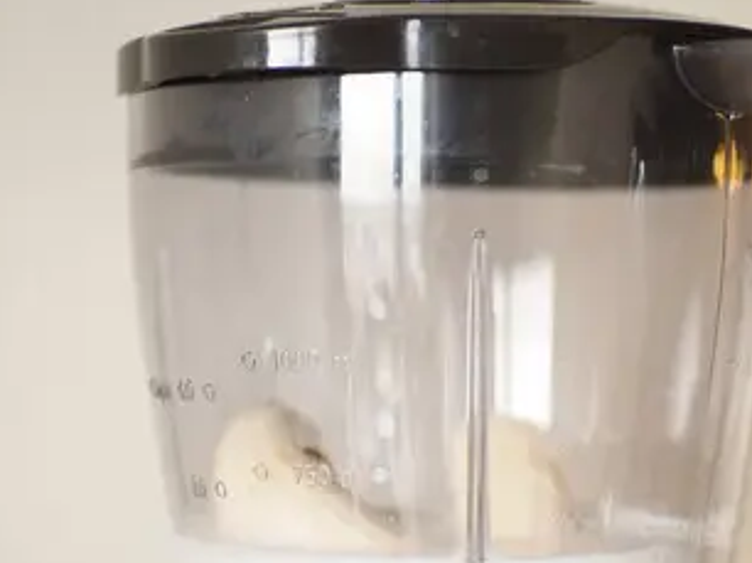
Depth of the blender body located at <458, 542> from the viewer? [meters] Leave out the unit.
Answer: 0.698
If I'm looking through this camera, how far away is the blender lid located at <409, 23>? [meters] Leave out the unit.
Answer: 0.658
If you measured from the camera, would pixel <18, 534> or pixel <411, 60> be closer?
Answer: pixel <411, 60>
depth of pixel <480, 512>
[meters] Leave out the unit.
Answer: 0.698
what is distance of pixel <389, 456> to the camera
[meters] Leave out the unit.
Answer: 0.713
Judging from the image, how far is the blender lid located at <409, 23> from the blender body located at <458, 542>? [meters] Leave out the unit.
Answer: 0.116
How far is pixel <389, 456> to pixel <411, 60>? [meters] Leave out the unit.
Answer: 0.098
